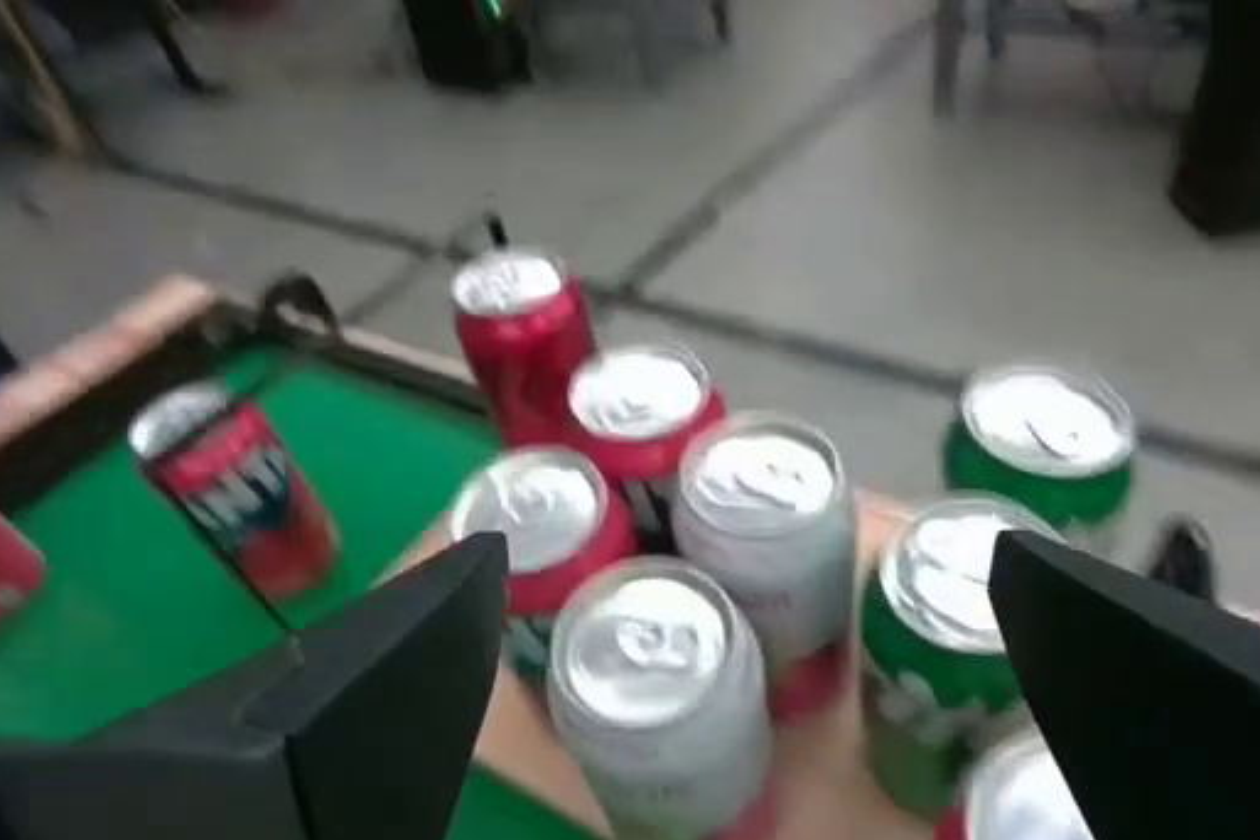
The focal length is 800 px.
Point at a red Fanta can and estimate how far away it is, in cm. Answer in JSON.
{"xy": [232, 477], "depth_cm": 40.6}
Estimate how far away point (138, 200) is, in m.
2.945
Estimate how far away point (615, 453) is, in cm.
29.3
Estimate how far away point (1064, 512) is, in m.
0.256
